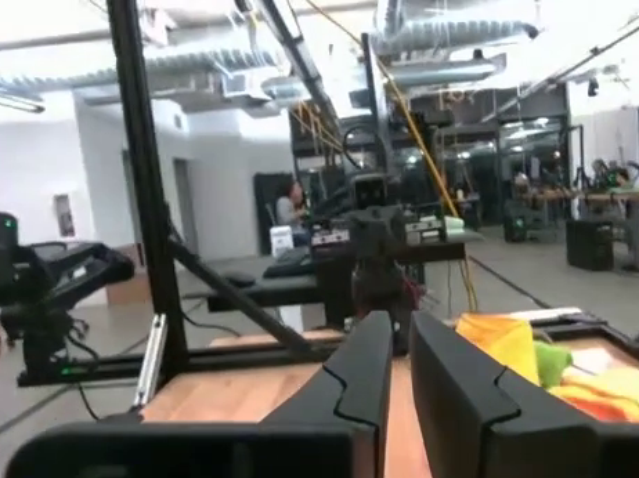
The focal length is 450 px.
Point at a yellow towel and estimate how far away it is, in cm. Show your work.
Pixel: (499, 333)
Opposite edges: (465, 313), (535, 355)
Apparent size = √((535 − 465)² + (355 − 313)²) = 82 px
Physical size ≈ 7.1 cm
Depth = focal length × physical size / apparent size = 450 × 7.1 / 82 = 39.0 cm
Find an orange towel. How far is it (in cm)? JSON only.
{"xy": [620, 395], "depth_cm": 28.7}
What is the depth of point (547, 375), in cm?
43.1
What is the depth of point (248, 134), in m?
5.834
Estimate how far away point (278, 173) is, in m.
5.862
